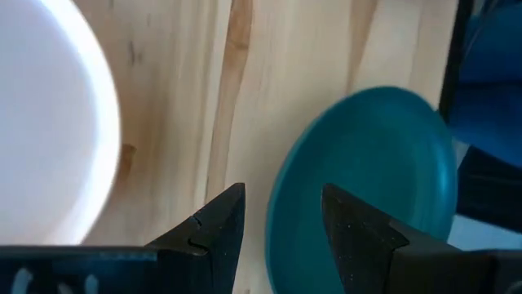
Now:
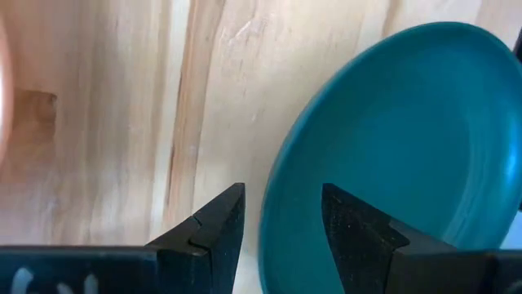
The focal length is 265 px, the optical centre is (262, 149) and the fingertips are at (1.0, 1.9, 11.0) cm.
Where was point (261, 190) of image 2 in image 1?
[265, 204]
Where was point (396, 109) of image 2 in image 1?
[364, 143]
